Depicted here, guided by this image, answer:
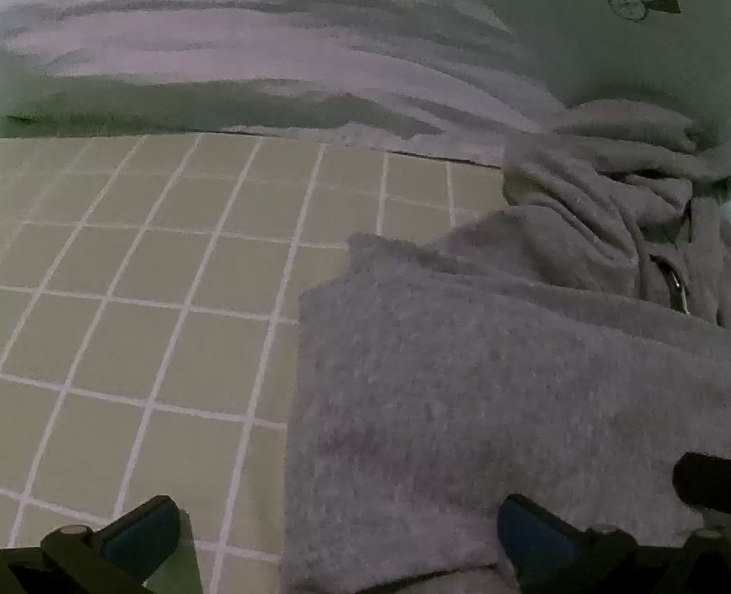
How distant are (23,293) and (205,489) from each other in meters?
0.131

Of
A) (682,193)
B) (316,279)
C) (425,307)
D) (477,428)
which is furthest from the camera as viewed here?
(682,193)

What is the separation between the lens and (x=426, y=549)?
125mm

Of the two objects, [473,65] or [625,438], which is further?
[473,65]

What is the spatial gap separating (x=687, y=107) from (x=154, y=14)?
0.370 m

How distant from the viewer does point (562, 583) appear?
6.6cm

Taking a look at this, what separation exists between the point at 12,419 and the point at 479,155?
0.935 ft

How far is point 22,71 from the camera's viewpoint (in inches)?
9.29

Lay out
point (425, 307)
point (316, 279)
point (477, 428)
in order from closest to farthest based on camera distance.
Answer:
point (477, 428)
point (425, 307)
point (316, 279)

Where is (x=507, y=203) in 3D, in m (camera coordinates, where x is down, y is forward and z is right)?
(-0.055, 0.266, 0.081)

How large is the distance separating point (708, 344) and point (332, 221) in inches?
7.51

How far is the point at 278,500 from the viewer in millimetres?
142

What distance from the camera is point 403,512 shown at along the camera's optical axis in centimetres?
13.3

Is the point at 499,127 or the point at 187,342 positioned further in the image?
the point at 499,127

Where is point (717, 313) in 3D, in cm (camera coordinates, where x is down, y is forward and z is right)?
(0.0, 21.5, 19.3)

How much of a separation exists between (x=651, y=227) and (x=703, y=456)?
162 mm

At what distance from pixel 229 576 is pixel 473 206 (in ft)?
0.701

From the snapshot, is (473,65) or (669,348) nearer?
(669,348)

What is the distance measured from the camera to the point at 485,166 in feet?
0.949

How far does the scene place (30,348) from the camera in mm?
165

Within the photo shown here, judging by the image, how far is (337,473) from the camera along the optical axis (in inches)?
5.50

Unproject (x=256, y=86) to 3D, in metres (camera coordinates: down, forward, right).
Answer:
(-0.126, 0.262, -0.061)

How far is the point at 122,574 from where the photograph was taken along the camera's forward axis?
0.066 meters
